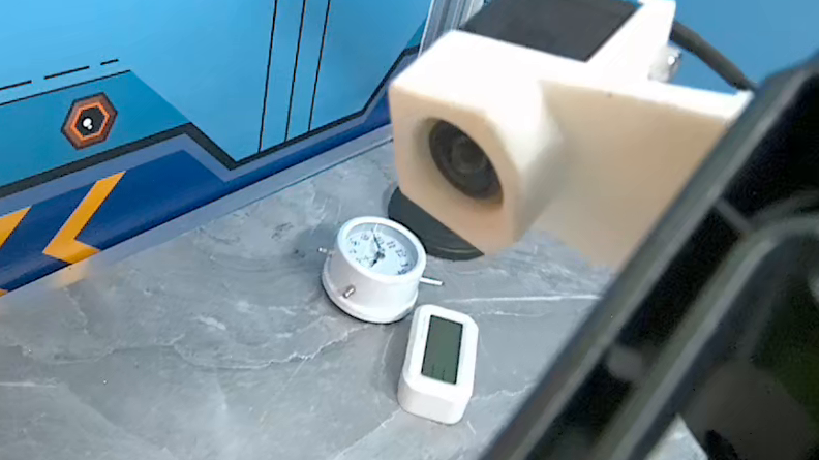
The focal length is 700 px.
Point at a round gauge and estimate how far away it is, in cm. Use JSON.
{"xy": [374, 261], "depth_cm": 59.9}
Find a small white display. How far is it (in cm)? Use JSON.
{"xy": [436, 359], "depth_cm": 54.8}
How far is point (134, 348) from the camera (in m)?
0.531
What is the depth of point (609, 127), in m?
0.118
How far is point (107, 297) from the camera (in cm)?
56.2
